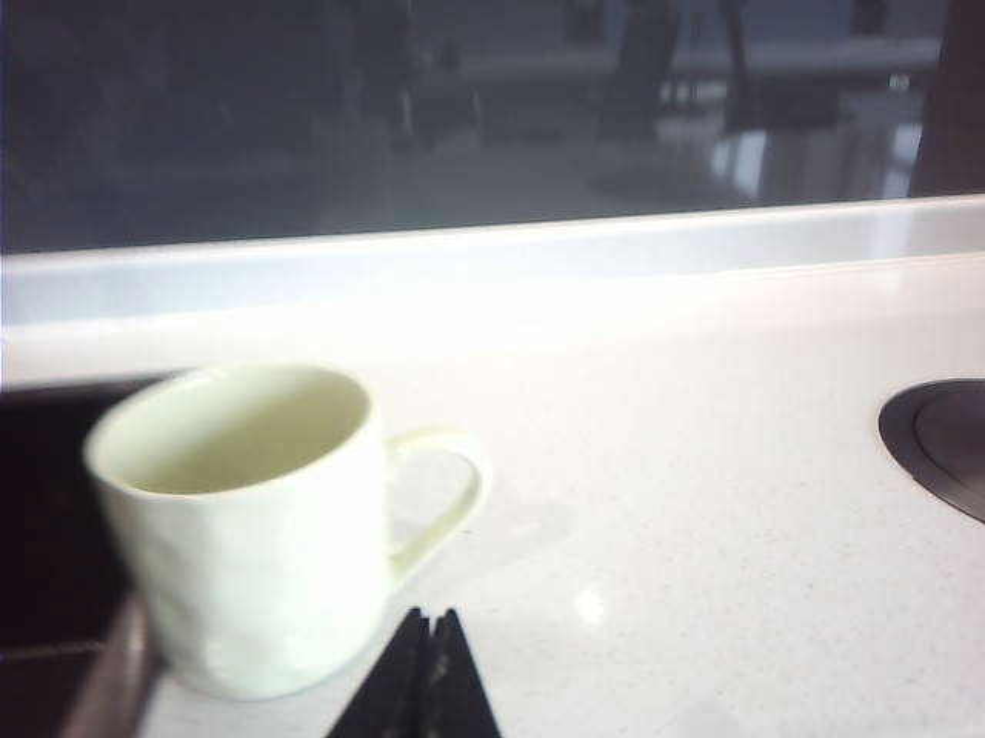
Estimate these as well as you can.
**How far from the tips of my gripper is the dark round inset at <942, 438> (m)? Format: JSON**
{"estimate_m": 0.375}

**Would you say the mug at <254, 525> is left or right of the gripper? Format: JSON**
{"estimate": "left"}

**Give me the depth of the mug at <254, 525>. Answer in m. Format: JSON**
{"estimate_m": 0.209}

